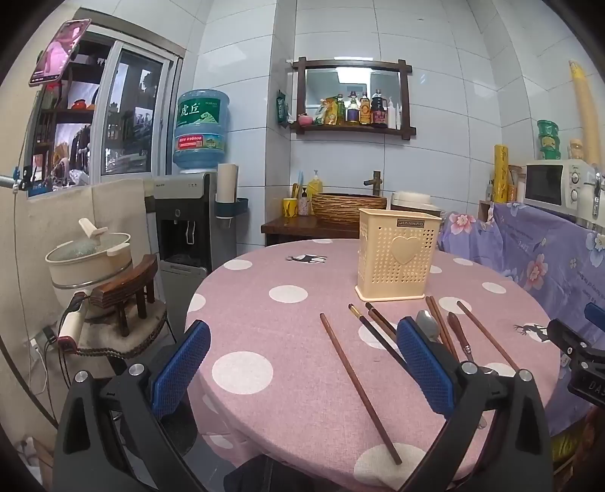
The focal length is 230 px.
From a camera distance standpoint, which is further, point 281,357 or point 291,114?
point 291,114

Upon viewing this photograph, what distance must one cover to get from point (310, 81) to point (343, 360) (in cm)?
161.3

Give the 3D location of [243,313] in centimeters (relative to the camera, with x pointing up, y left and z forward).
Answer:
(-9.4, 9.4, 34.9)

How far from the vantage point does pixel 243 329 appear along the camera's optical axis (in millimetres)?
309

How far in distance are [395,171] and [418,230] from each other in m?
1.11

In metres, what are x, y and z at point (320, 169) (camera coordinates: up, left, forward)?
(0.532, -0.111, 1.390)

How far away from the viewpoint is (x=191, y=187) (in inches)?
33.70

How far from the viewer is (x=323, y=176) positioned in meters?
1.40

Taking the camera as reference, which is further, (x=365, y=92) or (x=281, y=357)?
(x=365, y=92)

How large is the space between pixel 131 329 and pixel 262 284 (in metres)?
0.35

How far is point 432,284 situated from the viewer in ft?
1.50

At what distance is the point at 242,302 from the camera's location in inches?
15.04

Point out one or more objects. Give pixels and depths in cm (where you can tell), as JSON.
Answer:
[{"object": "cream perforated utensil holder", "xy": [397, 259], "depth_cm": 37.2}, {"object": "water dispenser", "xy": [193, 212]}, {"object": "round pink dotted table", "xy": [303, 379], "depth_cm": 22.6}, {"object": "small wooden stool", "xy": [127, 288], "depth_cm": 38.0}]

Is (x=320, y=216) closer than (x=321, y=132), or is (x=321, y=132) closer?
(x=320, y=216)

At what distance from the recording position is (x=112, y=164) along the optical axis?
0.73 meters

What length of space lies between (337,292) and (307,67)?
1.50 meters

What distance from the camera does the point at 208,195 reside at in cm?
88.8

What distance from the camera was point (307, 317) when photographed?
34.8cm
